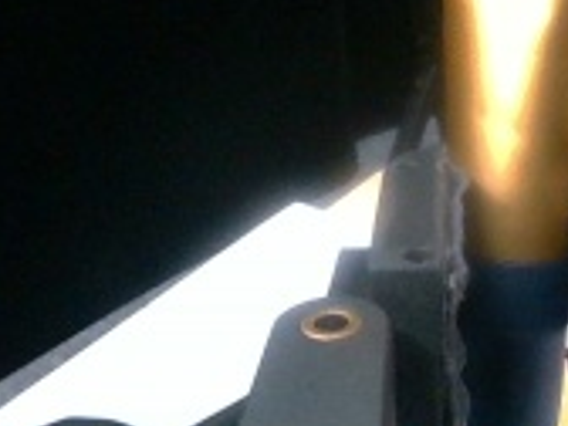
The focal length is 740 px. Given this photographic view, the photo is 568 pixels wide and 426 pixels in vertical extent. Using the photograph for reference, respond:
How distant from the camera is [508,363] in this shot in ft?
0.31

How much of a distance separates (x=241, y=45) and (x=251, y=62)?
26mm

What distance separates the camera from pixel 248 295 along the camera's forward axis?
46.1 centimetres

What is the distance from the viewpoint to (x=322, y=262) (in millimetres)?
463

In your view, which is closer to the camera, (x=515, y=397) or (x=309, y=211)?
(x=515, y=397)

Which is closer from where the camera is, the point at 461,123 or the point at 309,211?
the point at 461,123

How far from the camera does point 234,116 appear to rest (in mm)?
907

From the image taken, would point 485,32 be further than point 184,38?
No

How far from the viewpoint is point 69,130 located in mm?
745

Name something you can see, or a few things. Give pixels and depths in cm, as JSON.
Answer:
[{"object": "brush", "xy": [518, 113], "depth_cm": 8.5}]

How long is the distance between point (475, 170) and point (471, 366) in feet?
0.09

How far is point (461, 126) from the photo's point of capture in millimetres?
91

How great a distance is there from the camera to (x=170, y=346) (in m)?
0.45

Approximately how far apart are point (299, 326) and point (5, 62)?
0.67 meters

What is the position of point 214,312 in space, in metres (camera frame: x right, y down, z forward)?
(-0.038, 0.059, 0.457)

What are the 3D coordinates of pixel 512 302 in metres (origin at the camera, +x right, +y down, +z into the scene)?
(0.030, 0.012, 0.092)

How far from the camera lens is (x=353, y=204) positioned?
530 mm

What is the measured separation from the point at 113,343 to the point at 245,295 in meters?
0.08
